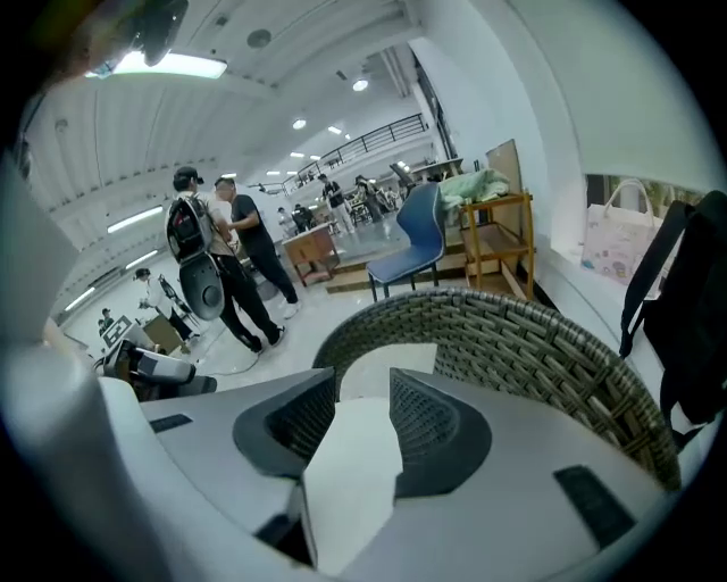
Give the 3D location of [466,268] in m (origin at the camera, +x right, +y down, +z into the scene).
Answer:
(0.779, -0.142, 1.185)

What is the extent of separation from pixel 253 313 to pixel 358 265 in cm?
125.2

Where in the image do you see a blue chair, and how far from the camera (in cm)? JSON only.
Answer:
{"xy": [416, 233], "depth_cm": 104.6}

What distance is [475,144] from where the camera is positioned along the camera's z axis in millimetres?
1264

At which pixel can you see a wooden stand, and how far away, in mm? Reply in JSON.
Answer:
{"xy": [500, 233], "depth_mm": 816}

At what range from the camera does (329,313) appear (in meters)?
1.62

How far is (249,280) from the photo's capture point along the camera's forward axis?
1.16 metres

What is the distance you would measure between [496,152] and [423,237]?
38.49 inches

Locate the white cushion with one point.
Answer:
(352,466)

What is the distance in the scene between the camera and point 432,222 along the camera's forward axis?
0.83 m

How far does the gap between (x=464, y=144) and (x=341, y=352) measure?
2.72 meters

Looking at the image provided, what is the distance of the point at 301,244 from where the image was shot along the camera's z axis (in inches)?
86.48

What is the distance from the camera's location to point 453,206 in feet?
2.51

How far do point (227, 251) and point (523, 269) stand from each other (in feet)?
6.65

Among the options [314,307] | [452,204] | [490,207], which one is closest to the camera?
[490,207]

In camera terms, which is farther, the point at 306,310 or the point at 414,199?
the point at 306,310

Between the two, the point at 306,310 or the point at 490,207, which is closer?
the point at 490,207

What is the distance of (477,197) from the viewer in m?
0.72

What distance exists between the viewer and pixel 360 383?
0.82m

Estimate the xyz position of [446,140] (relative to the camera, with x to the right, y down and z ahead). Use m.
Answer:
(2.413, -4.270, 3.761)
